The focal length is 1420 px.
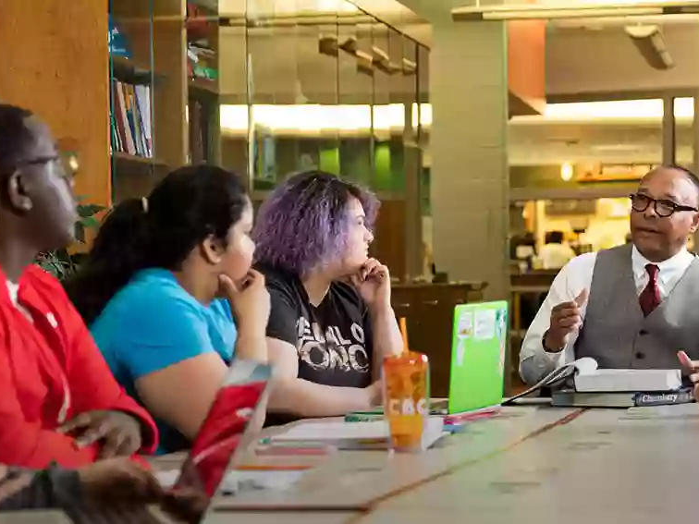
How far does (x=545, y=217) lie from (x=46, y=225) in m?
11.2

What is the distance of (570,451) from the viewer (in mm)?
2387

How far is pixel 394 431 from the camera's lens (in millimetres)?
2394

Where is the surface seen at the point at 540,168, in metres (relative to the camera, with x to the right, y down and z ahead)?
(1.78, -0.87, 13.15)

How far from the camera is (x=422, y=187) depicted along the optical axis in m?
8.54

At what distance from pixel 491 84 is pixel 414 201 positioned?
140 cm

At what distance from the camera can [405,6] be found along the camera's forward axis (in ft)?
30.0

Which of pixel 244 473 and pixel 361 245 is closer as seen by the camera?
pixel 244 473

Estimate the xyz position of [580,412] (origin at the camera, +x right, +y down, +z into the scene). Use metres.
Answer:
(0.51, 0.33, 3.11)

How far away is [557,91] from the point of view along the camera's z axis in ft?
41.2

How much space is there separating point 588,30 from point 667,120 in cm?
119

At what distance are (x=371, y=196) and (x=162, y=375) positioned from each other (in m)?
1.25

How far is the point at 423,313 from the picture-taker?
25.1ft

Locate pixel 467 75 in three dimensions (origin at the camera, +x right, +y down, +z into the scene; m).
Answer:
(0.78, -1.24, 9.39)

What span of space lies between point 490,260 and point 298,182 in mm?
5755

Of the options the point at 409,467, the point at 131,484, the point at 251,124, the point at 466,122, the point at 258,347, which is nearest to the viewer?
the point at 131,484

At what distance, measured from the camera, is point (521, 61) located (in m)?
10.4

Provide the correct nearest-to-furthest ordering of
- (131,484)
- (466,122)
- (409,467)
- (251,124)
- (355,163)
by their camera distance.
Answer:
(131,484), (409,467), (251,124), (355,163), (466,122)

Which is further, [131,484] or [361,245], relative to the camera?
[361,245]

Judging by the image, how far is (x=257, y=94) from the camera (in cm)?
599

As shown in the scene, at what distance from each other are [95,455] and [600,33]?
10409 mm

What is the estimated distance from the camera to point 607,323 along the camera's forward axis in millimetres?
4142

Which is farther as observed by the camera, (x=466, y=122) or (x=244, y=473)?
(x=466, y=122)
